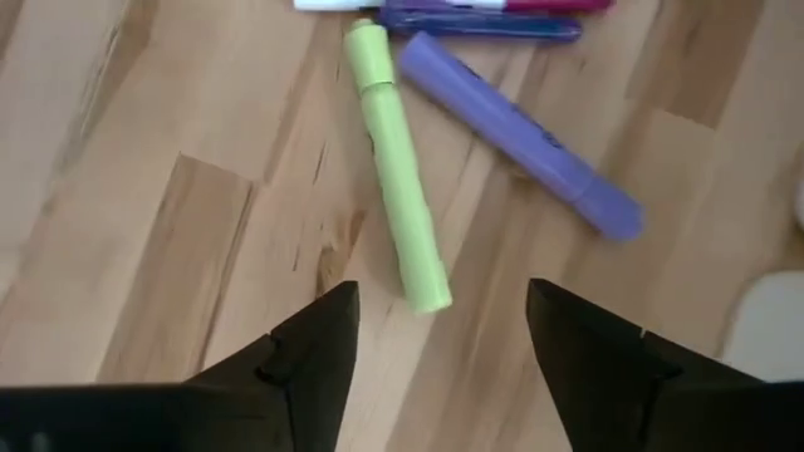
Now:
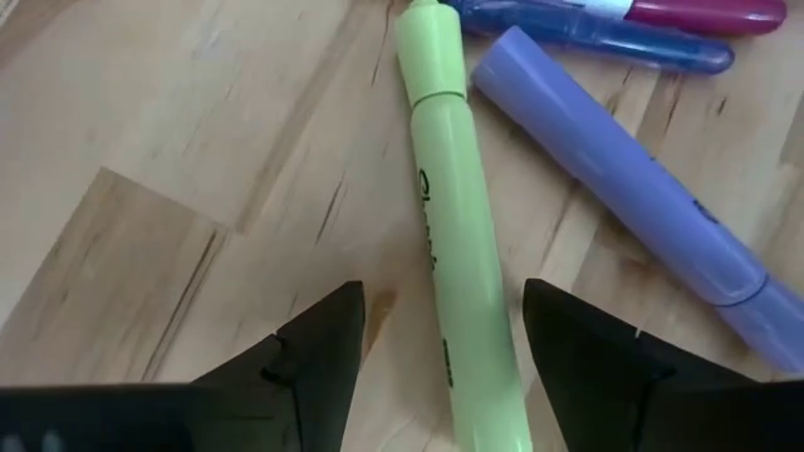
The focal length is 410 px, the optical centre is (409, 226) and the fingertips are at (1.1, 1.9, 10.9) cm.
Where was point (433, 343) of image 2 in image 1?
[388, 242]
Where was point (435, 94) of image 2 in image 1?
[372, 85]
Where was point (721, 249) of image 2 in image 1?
[565, 164]
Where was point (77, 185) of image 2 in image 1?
[165, 165]
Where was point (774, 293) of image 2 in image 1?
[600, 187]
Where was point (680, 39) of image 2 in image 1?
[542, 23]
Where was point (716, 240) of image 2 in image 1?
[561, 158]
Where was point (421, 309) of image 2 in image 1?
[381, 221]
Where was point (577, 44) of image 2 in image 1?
[470, 33]
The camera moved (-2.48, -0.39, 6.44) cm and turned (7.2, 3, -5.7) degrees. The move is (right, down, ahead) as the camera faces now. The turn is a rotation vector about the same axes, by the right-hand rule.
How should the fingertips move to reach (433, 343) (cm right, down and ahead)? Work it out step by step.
Match in image 1: (388, 242)
Lens distortion: small
Without the rotation = (388, 242) rotated by (-7.2, -3, 5.7) degrees = (362, 291)
Disparity in x = 362 - 433 = -71 px
Pixels from centre = 362 - 409 = -47 px
Depth = (focal length * move right - pixels from centre * move ahead) / disparity = (410 * (-2.48) - (-47) * 6.44) / (-71) = (-1016.8 - (-302.68)) / (-71) = -714.12 / (-71) = 10.1 cm
Right of the camera = (x - centre x) * depth / focal length = (433 - 409) * 10.1 / 410 = 0.6 cm
Down from the camera = (y - centre y) * depth / focal length = (343 - 226) * 10.1 / 410 = 2.9 cm
Offset = (right, down, depth) - fingertips = (0.6, 2.9, 10.1) - (1.1, 1.9, 10.9) = (-0.5, 1.0, -0.8) cm
If I closed now, would that point be between the fingertips? yes
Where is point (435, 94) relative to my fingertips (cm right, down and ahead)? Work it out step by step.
Match in image 1: (372, 85)
Lens distortion: small
Without the rotation = (372, 85) rotated by (-7.2, -3, 5.7) degrees = (363, 136)
Disparity in x = 363 - 435 = -72 px
Pixels from centre = 363 - 409 = -46 px
Depth = (focal length * move right - pixels from centre * move ahead) / disparity = (410 * (-2.48) - (-46) * 6.44) / (-72) = (-1016.8 - (-296.24)) / (-72) = -720.56 / (-72) = 10.0 cm
Right of the camera = (x - centre x) * depth / focal length = (435 - 409) * 10.0 / 410 = 0.6 cm
Down from the camera = (y - centre y) * depth / focal length = (94 - 226) * 10.0 / 410 = -3.2 cm
Offset = (right, down, depth) - fingertips = (0.6, -3.2, 10.0) - (1.1, 1.9, 10.9) = (-0.5, -5.1, -0.9) cm
If I closed now, would that point be between the fingertips? no
